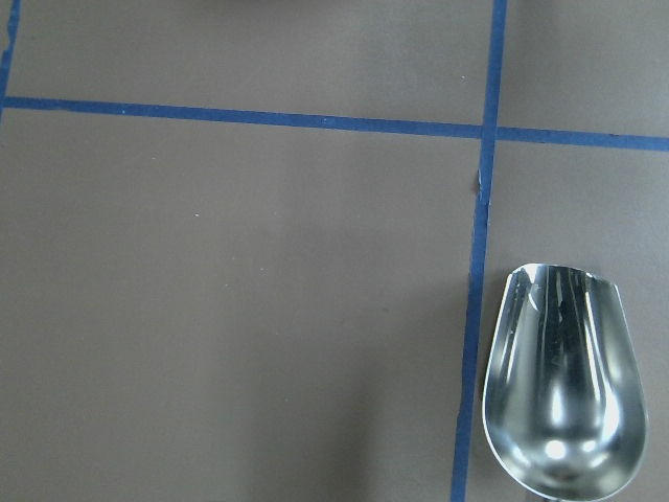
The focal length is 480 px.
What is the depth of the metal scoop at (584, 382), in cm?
30.0
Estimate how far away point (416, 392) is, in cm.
34.2
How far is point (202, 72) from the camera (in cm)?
38.6
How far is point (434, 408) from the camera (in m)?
0.340
